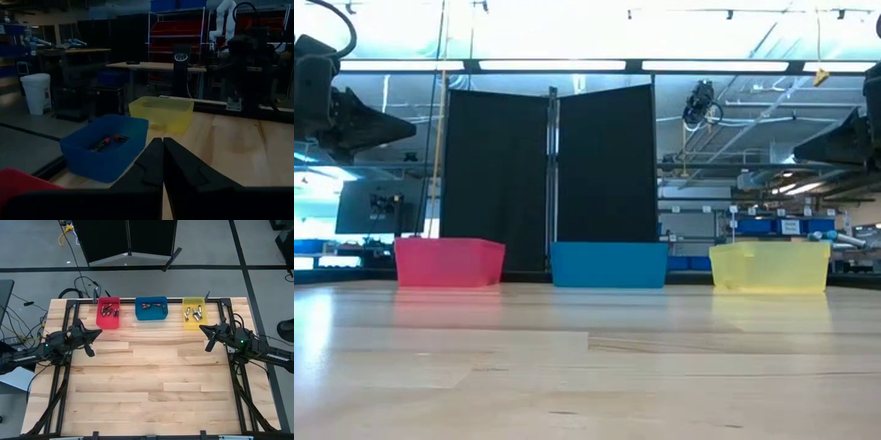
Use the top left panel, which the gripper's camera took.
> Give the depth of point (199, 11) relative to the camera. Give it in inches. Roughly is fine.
Around 137 inches.
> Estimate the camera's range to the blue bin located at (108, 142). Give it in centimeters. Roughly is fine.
Around 51 centimeters.
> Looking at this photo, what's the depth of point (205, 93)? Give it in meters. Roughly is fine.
Around 3.41 meters.
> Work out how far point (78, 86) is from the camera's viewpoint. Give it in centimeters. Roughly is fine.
Around 292 centimeters.
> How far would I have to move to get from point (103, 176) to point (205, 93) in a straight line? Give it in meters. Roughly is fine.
Around 3.25 meters.
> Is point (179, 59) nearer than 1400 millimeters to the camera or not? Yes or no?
No.
